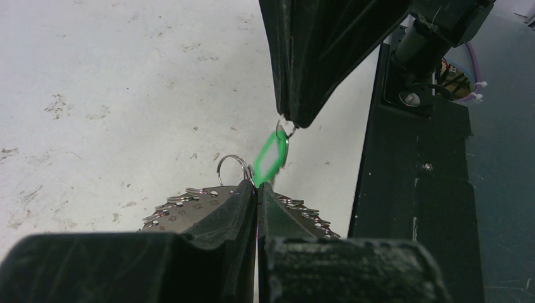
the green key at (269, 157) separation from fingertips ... 2 centimeters
